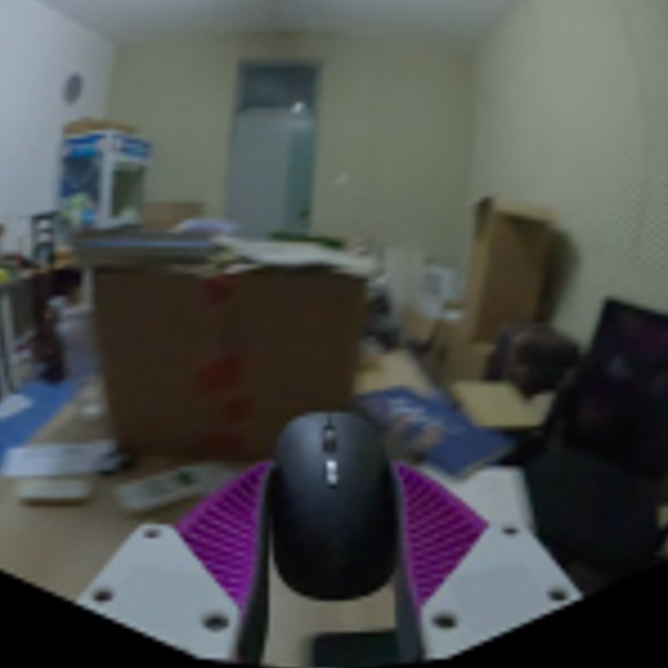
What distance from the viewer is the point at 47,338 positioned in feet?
7.041

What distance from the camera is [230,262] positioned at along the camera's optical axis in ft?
1.775

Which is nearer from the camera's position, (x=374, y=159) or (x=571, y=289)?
(x=571, y=289)

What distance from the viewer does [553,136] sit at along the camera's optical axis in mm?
1932

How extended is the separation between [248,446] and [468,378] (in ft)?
6.107

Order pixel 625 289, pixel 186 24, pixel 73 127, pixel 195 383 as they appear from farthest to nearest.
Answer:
pixel 186 24, pixel 73 127, pixel 625 289, pixel 195 383

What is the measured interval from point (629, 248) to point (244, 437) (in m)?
1.740

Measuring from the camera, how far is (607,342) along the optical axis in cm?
109.0

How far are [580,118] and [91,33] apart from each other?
432.5cm

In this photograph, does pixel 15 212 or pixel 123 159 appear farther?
pixel 123 159

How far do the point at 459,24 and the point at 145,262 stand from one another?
3.701 m

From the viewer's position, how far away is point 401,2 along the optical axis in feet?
7.753

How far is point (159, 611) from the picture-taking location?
0.065 meters

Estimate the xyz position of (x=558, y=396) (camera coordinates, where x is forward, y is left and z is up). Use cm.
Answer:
(116.4, -76.0, -21.9)

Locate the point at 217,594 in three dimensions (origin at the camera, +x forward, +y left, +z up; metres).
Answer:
(0.075, 0.027, -0.063)

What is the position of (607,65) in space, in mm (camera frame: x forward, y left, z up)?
(1219, -1415, 1337)

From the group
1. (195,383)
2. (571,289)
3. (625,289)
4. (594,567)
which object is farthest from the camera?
(571,289)

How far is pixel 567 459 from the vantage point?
1064 mm

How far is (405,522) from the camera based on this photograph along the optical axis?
112 millimetres

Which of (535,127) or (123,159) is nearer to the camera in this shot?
(535,127)

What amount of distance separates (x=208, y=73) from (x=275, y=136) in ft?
3.420

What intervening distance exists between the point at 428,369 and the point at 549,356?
129.6 centimetres

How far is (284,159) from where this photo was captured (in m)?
3.447
